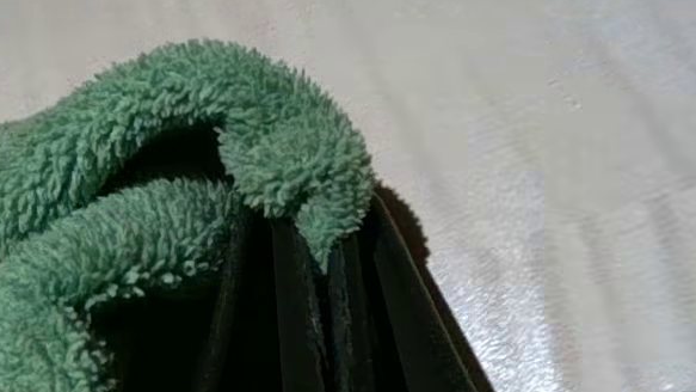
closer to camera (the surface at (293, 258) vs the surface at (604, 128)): The surface at (293, 258)
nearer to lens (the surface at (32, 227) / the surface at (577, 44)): The surface at (32, 227)
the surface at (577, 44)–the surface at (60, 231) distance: 4.0 inches
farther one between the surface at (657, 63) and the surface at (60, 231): The surface at (657, 63)
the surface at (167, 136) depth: 4.6 inches
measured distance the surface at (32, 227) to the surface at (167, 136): 1.0 inches
